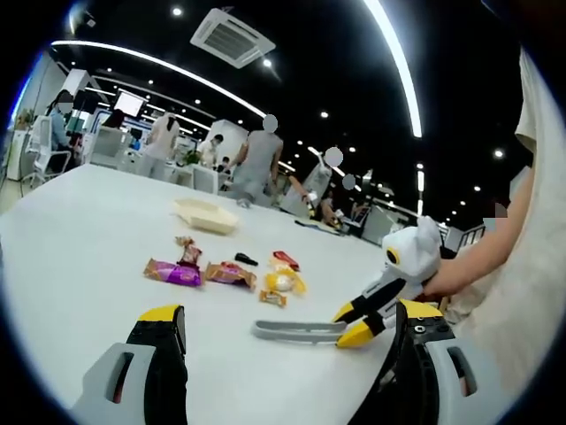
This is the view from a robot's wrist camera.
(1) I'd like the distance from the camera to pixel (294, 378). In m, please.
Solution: 0.135 m.
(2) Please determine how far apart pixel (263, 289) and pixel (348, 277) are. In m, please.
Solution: 0.315 m.
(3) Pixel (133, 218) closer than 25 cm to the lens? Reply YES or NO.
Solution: NO.
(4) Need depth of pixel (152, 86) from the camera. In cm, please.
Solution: 315.5 cm.
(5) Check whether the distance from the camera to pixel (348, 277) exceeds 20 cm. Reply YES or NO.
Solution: YES.
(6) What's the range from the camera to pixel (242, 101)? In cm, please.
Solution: 343.8 cm.
